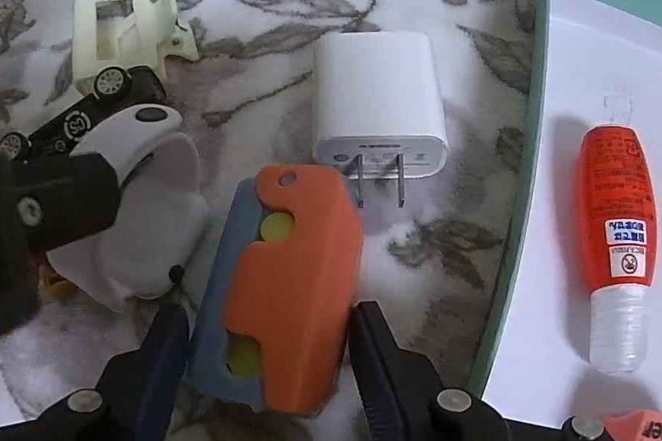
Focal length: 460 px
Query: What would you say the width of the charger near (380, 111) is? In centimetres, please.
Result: 4.0 centimetres
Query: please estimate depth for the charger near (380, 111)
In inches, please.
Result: 5.2 inches
